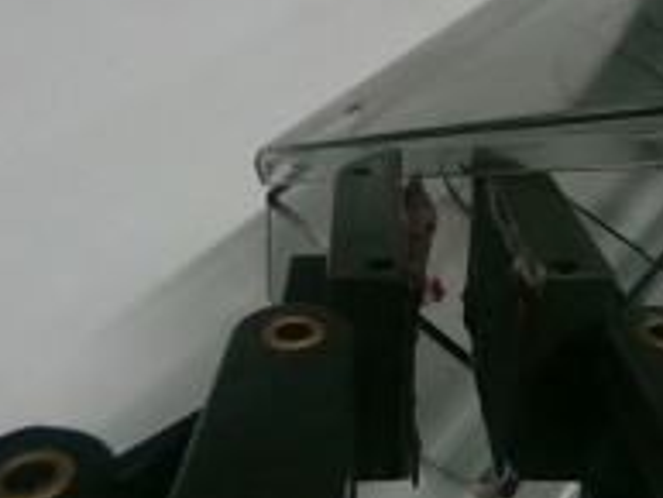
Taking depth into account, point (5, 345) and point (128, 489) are 115 mm apart.
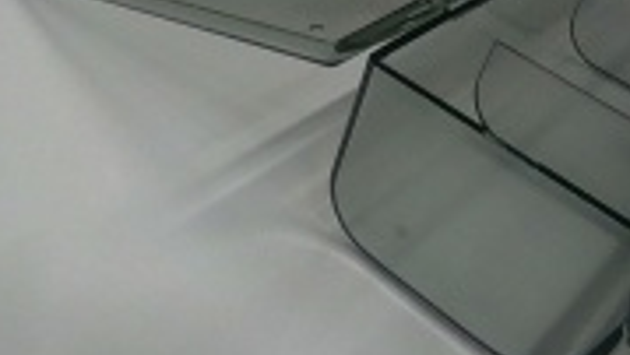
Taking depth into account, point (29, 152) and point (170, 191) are 34 mm apart.
